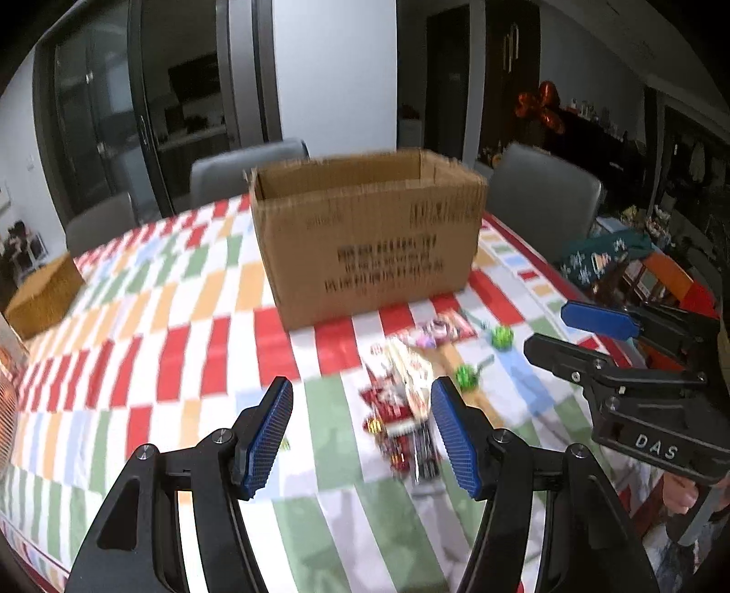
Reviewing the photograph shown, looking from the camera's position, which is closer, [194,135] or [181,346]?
[181,346]

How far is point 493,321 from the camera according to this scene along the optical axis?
0.31 metres

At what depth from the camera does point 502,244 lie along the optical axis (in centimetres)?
43.6

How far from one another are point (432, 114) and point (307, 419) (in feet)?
11.96

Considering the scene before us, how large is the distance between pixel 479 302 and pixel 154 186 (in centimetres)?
170.3

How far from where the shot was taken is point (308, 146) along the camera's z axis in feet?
4.00

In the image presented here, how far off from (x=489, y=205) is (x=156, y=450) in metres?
0.98

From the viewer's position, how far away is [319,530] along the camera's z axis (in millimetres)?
163

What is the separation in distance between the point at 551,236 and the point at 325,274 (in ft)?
2.32

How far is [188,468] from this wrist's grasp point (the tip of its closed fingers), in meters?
0.09

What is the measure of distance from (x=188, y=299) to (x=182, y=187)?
3370mm

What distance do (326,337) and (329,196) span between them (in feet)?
0.50

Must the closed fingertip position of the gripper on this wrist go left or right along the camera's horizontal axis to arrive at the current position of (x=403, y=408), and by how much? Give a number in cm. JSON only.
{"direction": "right", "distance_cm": 3.3}

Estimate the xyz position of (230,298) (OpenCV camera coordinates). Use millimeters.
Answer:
(-178, -17, 353)

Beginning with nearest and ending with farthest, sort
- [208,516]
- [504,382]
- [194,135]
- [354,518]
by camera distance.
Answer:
[208,516]
[354,518]
[504,382]
[194,135]

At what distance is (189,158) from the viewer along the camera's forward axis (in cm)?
248.8

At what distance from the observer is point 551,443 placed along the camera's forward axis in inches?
7.82

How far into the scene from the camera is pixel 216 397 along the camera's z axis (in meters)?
0.25

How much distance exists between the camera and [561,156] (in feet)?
6.38

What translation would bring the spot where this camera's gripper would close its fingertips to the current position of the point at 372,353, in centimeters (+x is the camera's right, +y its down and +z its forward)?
(1.1, 0.8, 14.6)

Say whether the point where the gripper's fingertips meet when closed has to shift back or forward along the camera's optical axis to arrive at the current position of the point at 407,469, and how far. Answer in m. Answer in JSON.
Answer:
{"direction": "forward", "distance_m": 0.065}

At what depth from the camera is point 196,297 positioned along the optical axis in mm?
357

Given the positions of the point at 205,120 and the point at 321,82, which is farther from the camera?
the point at 205,120

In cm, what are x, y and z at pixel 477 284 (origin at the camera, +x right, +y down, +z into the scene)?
(15.9, -3.5, 36.0)

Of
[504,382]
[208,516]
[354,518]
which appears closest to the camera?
[208,516]

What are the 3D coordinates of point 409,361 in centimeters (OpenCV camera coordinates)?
(3.7, 4.0, 21.3)

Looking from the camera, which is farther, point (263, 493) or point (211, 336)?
point (211, 336)
